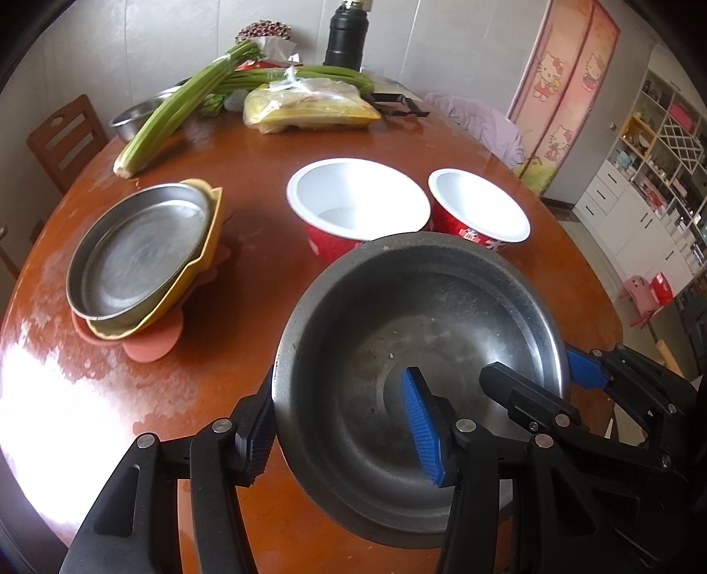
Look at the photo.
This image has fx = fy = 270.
point column 513, row 112 compared to point column 322, row 162, nearer:
Point column 322, row 162
point column 314, row 126 distance from viewpoint:
36 cm
point column 314, row 519 camera depth:
12 cm
more distant of point column 237, row 405 / point column 161, row 323:
Point column 161, row 323
3D distance between point column 322, row 162 and point column 513, row 112:
172 cm
depth to point column 351, row 321:
13 cm
